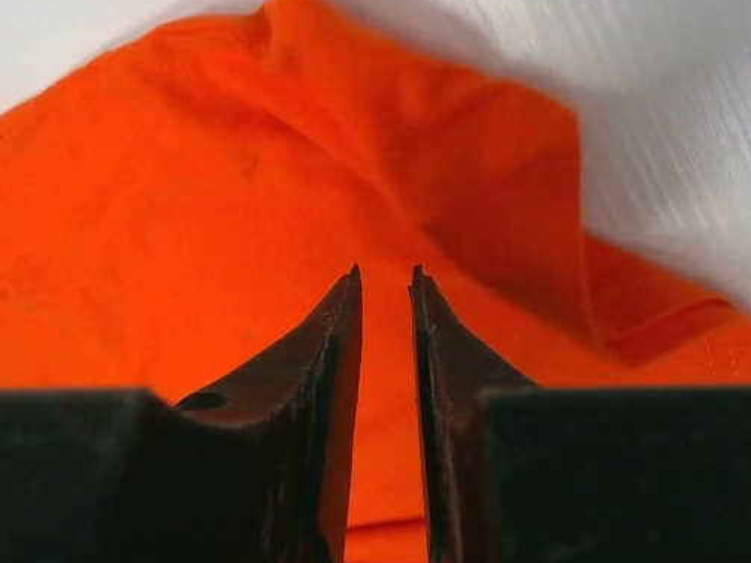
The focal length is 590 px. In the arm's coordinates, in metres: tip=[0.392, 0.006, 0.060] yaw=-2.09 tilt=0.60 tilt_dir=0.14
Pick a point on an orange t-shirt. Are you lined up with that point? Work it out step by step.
Orange t-shirt: pixel (135, 229)
Where the gripper would land, going straight down: (436, 231)
Gap right in the image ≈ -0.131 m
Gap up in the image ≈ -0.022 m
Image right, in the arm's axes = (cos(yaw), sin(yaw)) = (cos(-2.09), sin(-2.09)) = (-0.496, -0.868)
Image up, in the arm's axes = (-sin(yaw), cos(yaw)) = (0.868, -0.496)
Move = gap right * image right + gap up * image up = -0.131 * (-0.496, -0.868) + (-0.022) * (0.868, -0.496) = (0.046, 0.125) m
New position = tip + move = (0.392, 0.006) + (0.046, 0.125) = (0.438, 0.131) m
Distance to move = sqrt(0.046^2 + 0.125^2) = 0.133 m
Lined up (within 0.02 m)? 0.133 >= 0.02, so no
